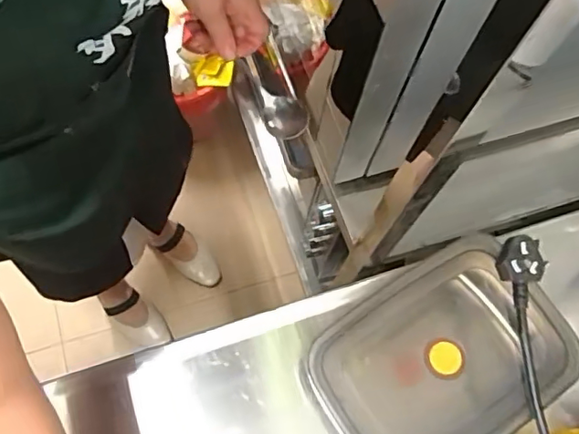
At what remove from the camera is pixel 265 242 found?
1.365 meters

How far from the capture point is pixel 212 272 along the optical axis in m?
1.293

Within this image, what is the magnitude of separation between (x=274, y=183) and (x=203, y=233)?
0.752ft

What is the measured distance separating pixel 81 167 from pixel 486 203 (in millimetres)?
551

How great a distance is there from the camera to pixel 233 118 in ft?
4.821

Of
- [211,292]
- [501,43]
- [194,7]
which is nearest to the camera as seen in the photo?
[501,43]

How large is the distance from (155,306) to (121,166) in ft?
1.980

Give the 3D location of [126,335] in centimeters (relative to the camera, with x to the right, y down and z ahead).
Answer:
(-38.4, 27.8, 126.8)

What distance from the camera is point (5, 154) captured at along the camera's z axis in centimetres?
49.1

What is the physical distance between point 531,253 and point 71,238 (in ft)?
1.751

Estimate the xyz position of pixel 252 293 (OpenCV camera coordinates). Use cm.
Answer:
(-8.8, 17.8, 128.2)

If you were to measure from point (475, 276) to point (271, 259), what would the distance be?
0.900m

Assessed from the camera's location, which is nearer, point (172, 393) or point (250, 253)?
point (172, 393)

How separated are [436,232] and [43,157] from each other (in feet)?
1.781

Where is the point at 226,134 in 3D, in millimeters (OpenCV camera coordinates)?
(-172, -221, 1464)

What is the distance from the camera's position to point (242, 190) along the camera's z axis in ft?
4.649

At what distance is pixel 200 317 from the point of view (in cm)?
127.9

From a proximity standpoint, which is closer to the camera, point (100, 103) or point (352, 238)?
point (100, 103)

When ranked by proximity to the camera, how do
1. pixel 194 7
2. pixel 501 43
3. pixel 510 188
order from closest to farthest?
pixel 501 43, pixel 194 7, pixel 510 188

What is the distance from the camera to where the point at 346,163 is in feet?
2.170

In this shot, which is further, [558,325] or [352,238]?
[352,238]

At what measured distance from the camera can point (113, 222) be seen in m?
0.762

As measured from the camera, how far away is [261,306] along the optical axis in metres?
1.289
